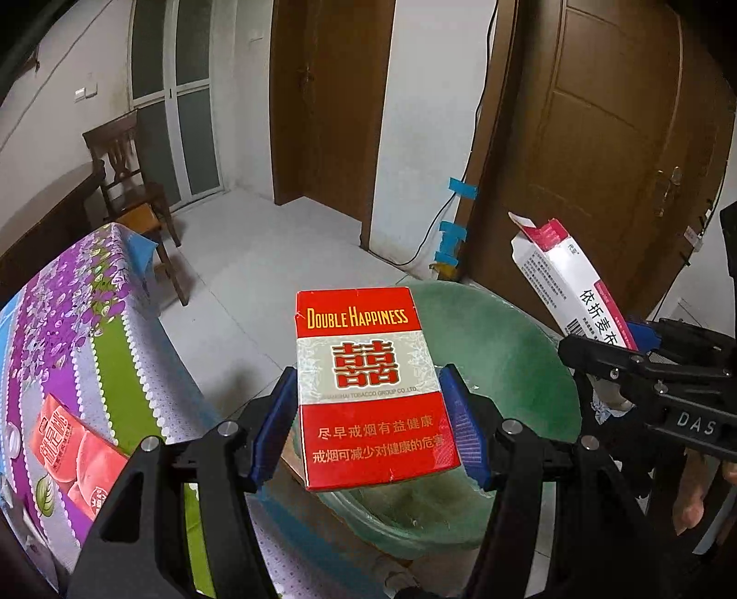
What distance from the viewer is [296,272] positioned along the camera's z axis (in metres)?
1.400

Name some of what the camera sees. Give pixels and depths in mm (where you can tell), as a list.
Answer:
- purple floral cloth (83, 323)
- green basin (507, 360): 290 mm

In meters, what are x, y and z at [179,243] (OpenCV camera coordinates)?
(-1.243, -0.400, 1.493)

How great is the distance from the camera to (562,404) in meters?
0.206

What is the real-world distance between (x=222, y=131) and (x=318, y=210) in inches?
43.09

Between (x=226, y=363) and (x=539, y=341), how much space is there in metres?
1.061

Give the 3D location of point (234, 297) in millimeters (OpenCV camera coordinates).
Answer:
(-651, -35, 1233)

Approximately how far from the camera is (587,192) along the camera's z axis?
2.697 feet

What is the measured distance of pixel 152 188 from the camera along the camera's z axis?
127.2 cm

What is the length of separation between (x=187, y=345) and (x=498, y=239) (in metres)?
1.483

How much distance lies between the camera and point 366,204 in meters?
1.380

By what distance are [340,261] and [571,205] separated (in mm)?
1167

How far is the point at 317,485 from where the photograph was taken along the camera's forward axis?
0.245 feet

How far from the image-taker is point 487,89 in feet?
2.298

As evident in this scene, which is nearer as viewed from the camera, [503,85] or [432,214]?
[503,85]

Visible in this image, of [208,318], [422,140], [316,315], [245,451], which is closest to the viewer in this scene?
[245,451]

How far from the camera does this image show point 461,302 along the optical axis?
0.976ft
